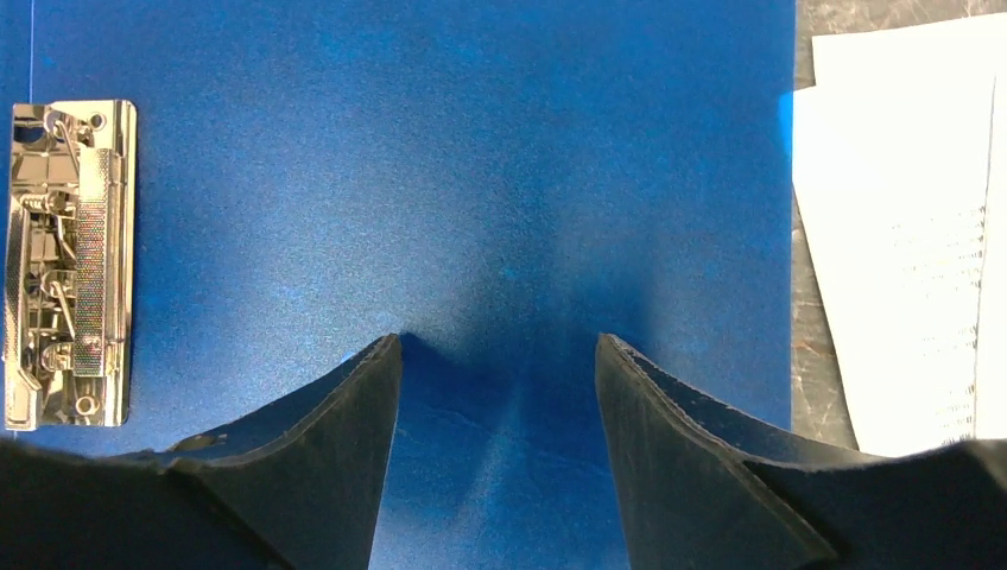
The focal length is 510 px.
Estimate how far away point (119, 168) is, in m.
0.159
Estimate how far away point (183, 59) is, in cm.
16.2
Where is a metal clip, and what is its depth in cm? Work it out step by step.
Pixel: (68, 287)
Edge pixels: (64, 423), (73, 101)
Size in pixels = √((73 − 64)² + (423 − 101)²) = 322 px
Real size ≈ 10.0 cm
Distance from the camera = focal length × real size / size in pixels = 510 × 10.0 / 322 = 15.8 cm
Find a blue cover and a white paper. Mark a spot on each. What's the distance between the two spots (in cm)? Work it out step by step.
Blue cover: at (480, 177), depth ≈ 15.8 cm
White paper: at (890, 145), depth ≈ 15.4 cm
Gap in the image plane ≈ 12.5 cm
Depth gap = 15.8 − 15.4 = 0.4 cm
Total distance = √(gap in the image plane² + depth gap²) = √(12.5² + 0.4²) = 12.5 cm
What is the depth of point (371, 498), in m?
0.116
